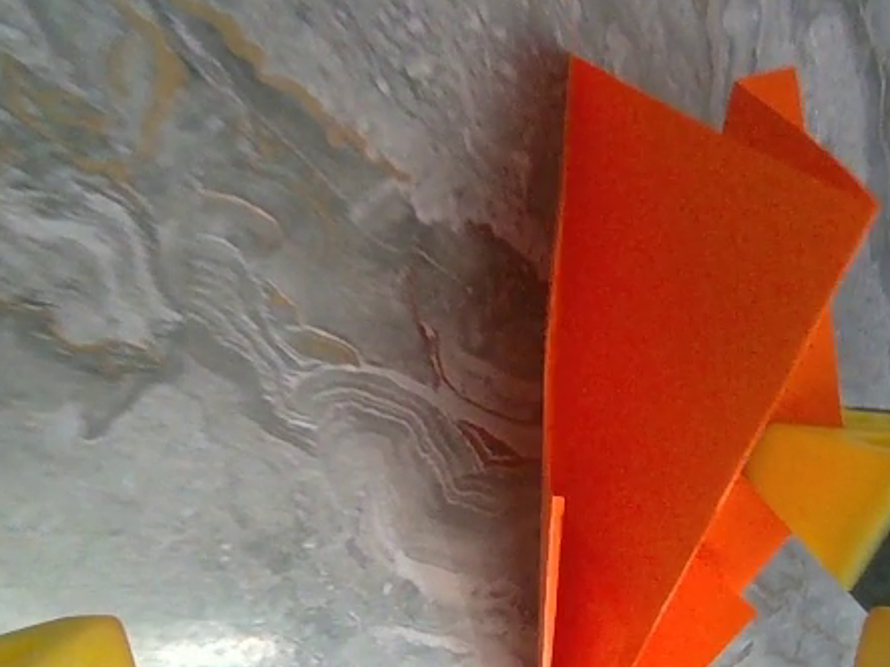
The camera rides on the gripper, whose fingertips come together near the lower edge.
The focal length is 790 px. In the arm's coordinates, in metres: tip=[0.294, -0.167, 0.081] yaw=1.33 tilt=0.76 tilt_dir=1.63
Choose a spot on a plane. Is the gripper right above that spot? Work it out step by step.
Plane: pixel (670, 400)
Going straight down, the gripper lands at: (236, 490)
Gap right in the picture ≈ 0.064 m
Gap up in the picture ≈ 0.015 m
Picture right, in the arm's axes = (cos(yaw), sin(yaw)) = (cos(1.33), sin(1.33)) = (0.238, 0.971)
Picture up, in the arm's axes = (-sin(yaw), cos(yaw)) = (-0.971, 0.238)
Move = gap right × picture right + gap up × picture up = 0.064 × (0.238, 0.971) + 0.015 × (-0.971, 0.238) = (0.001, 0.066) m
New position = tip + move = (0.294, -0.167) + (0.001, 0.066) = (0.295, -0.101) m
Distance to move = √(0.001² + 0.066²) = 0.066 m
Lined up (within 0.02 m)? 0.066 ≥ 0.02, so no
